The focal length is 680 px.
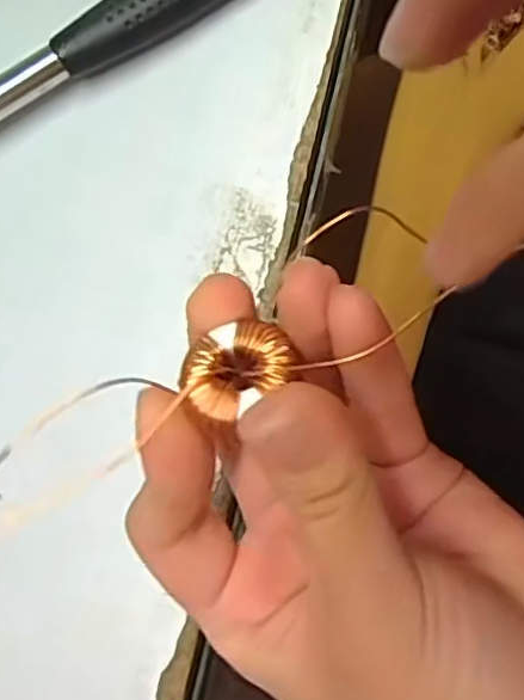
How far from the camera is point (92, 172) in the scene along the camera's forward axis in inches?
9.37

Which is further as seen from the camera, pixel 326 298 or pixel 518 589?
pixel 518 589

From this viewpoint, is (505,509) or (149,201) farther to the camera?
(149,201)

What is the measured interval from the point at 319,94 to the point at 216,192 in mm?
51

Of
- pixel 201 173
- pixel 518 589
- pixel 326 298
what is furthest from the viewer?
pixel 201 173

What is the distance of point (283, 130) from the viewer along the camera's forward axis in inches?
9.14

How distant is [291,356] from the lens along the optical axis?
14.4cm

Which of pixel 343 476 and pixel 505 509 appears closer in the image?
pixel 343 476

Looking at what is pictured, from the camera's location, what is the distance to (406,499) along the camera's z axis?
6.73 inches

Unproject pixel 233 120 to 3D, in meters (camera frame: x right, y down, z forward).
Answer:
(-0.011, -0.081, 0.233)

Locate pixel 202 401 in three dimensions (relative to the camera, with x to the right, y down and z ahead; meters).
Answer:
(-0.011, 0.009, 0.142)

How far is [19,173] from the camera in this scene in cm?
23.9

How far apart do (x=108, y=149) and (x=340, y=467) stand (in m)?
0.151

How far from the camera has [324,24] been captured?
0.764 feet

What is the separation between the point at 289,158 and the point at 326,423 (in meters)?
0.127

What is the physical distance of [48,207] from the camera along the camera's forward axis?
0.790 ft

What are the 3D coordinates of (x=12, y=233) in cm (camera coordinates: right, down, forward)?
(-8.5, -4.1, 24.2)

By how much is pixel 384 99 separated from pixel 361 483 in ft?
1.140

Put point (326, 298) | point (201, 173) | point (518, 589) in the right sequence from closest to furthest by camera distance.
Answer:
point (326, 298) < point (518, 589) < point (201, 173)

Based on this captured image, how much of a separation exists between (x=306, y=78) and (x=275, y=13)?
1.12 inches

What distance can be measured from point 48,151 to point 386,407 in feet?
0.502

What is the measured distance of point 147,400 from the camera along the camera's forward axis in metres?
0.149

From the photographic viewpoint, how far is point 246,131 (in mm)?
233
